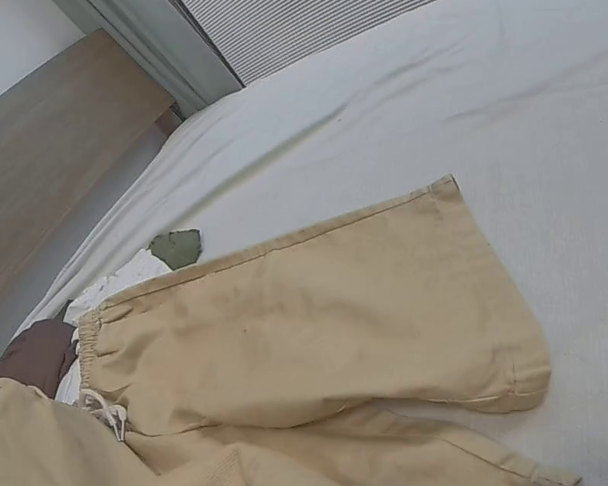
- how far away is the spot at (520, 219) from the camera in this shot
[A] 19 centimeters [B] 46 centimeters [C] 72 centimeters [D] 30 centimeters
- D
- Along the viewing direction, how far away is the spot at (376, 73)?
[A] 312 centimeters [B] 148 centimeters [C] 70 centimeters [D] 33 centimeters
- C
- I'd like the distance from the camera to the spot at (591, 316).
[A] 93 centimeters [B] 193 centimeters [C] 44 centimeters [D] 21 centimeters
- D
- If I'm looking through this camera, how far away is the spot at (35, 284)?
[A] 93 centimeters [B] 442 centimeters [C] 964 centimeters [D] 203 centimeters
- A
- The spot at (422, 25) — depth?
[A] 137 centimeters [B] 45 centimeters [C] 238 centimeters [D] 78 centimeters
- D
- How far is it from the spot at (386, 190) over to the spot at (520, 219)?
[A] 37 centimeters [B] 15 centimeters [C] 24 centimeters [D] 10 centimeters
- B
